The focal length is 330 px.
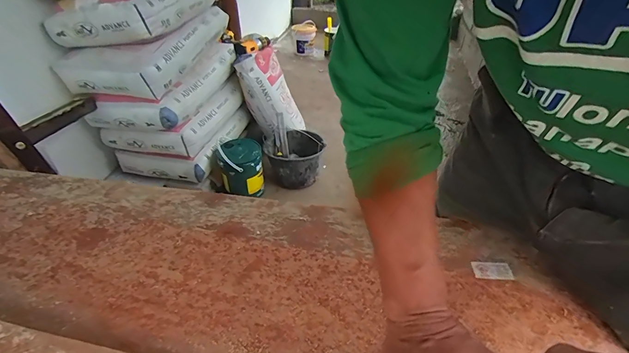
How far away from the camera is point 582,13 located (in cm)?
18.3

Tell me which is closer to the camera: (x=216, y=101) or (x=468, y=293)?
(x=468, y=293)

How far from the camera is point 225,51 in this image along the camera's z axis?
133.0 centimetres

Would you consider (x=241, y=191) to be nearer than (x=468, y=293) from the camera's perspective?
No

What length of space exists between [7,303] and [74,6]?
75.9 centimetres

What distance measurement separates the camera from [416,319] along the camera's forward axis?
0.276 m

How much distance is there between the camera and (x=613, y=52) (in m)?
0.197

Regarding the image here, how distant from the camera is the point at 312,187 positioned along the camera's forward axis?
1500 millimetres

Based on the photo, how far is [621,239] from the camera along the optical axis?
0.342 meters

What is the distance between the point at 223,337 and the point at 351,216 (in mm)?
270

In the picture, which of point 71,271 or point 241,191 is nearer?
point 71,271

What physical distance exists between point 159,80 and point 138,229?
62.3 cm

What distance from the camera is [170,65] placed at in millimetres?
1024

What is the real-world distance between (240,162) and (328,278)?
0.880m

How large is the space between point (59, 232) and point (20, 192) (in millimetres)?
177

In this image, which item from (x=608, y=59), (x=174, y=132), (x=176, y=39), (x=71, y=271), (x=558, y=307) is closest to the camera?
(x=608, y=59)

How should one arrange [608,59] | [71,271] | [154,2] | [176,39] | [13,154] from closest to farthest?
[608,59]
[71,271]
[13,154]
[154,2]
[176,39]

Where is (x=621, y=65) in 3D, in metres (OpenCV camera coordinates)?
(0.186, -0.068, 0.198)

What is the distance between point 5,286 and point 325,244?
0.463 m

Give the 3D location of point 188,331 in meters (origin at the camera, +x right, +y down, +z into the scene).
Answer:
(-0.157, 0.194, 0.408)

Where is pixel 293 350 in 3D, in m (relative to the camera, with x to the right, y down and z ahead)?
(-0.025, 0.206, 0.386)

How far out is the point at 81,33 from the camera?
2.955 feet

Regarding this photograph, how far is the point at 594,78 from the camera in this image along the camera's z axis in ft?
0.698
